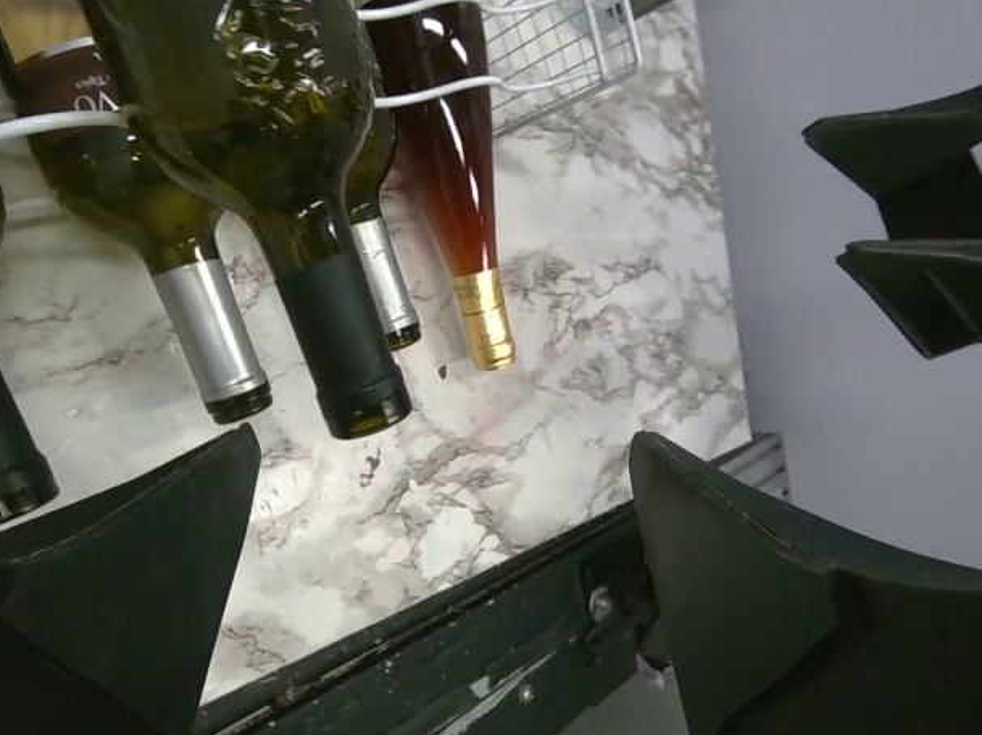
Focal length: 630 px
(1) If I crop the image to keep only what lies left of the gripper, will the green wine bottle at (2, 479) still be in the crop?
Solution: Yes
(2) Which has fewer pixel columns between it and the image's left edge: the gold cap at (478, 292) or the green wine bottle at (2, 479)?
Solution: The green wine bottle
(3) With y pointing up, when moving the mouse from the green wine bottle at (2, 479) to the gold cap at (478, 292), is the vertical offset negative or positive?
Solution: Positive
